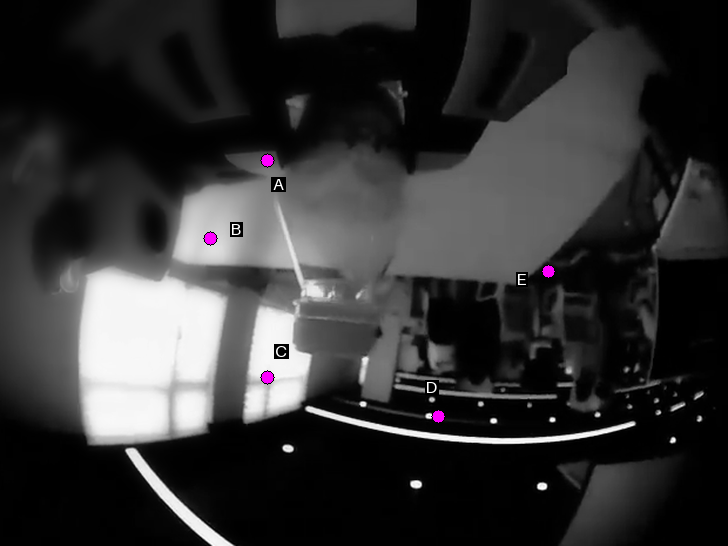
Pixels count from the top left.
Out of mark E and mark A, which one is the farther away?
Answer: mark E
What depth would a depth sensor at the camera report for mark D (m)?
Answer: ~4.66m
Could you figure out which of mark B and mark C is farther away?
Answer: mark C
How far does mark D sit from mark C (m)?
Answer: ~3.72m
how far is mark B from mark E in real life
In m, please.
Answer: ~2.99m
